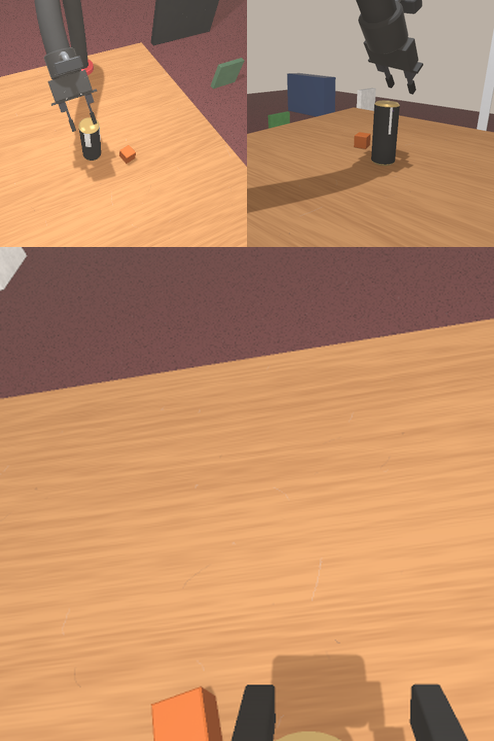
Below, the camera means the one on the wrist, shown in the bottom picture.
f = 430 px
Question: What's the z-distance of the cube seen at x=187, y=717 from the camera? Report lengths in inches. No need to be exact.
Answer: The depth is 11 in.

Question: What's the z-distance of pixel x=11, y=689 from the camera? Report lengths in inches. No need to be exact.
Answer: The depth is 14 in.

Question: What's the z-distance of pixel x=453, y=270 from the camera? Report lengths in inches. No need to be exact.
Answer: The depth is 67 in.

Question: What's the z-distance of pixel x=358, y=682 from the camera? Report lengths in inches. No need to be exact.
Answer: The depth is 11 in.

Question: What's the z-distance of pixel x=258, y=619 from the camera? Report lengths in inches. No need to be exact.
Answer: The depth is 13 in.

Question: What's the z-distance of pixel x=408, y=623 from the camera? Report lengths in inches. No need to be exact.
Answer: The depth is 12 in.

